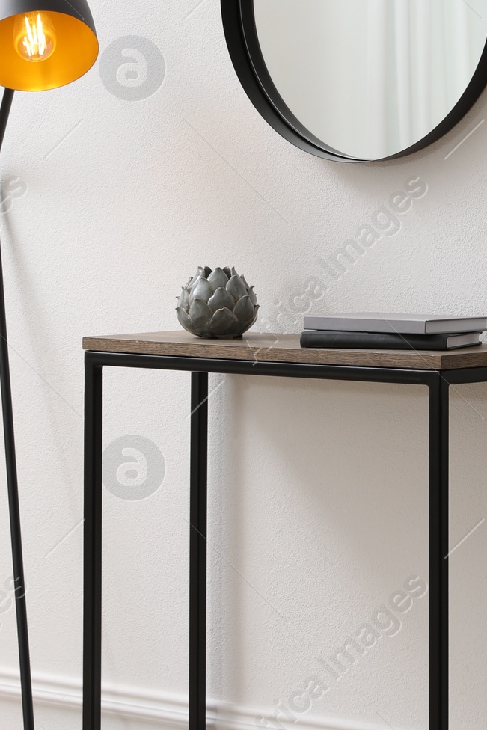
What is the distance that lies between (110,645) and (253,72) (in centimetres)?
115

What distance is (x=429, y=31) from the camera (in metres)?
2.78

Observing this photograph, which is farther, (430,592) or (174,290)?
(174,290)

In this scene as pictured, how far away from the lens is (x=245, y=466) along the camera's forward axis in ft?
10.0

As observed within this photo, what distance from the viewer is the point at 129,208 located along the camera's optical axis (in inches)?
125

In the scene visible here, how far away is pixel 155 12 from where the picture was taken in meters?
3.13

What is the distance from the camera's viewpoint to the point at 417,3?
279 cm

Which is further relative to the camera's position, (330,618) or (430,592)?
(330,618)

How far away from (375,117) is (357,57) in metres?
0.12

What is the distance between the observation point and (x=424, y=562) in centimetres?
283

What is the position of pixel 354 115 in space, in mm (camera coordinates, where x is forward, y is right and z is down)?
(2869, 194, -439)

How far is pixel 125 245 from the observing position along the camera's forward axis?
3191mm

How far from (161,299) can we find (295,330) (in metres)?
0.32

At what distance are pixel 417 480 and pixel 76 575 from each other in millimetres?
812

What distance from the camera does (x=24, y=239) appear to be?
10.9 ft

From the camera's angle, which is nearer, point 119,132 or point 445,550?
point 445,550

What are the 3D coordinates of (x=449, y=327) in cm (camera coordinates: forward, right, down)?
(250, 32, -6)

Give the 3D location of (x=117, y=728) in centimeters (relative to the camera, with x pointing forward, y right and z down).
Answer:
(326, -24, 70)

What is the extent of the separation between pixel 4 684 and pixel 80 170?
1045 mm

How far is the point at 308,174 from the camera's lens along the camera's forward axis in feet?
9.66

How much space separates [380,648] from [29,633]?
819 mm
